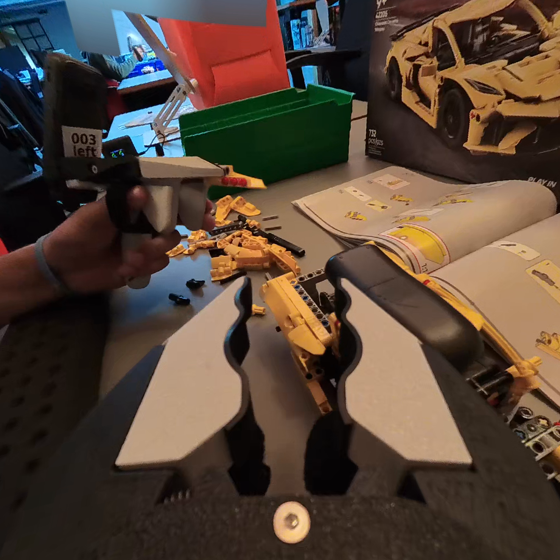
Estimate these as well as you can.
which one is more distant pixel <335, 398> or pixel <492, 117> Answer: Out of pixel <335, 398> and pixel <492, 117>, the one further from the camera is pixel <492, 117>.
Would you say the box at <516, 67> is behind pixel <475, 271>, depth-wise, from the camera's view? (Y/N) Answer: Y
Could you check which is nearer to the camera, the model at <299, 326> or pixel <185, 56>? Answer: Checking the model at <299, 326> against pixel <185, 56>, the one with less depth is the model at <299, 326>.
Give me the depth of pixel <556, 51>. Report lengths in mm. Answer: The range from the camera to pixel <556, 51> is 307 millimetres.
